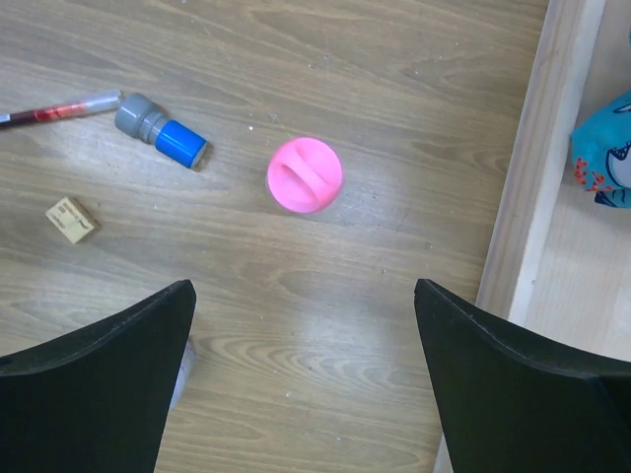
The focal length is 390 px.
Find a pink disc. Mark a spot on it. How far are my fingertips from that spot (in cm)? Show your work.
Where the fingertips would meet: pixel (302, 289), depth ≈ 14.9 cm
Pink disc: pixel (305, 174), depth ≈ 20.1 cm
Forward = object depth − fingertip depth = 20.1 − 14.9 = 5.2 cm
Right of the fingertips ≈ -0.1 cm
Down from the fingertips ≈ -5.3 cm
Total distance = √(forward² + right² + down²) = √(5.2² + (-0.1)² + (-5.3)²) = 7.4 cm
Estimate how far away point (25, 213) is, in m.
0.313
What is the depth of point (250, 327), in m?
0.341
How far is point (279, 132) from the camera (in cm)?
32.9
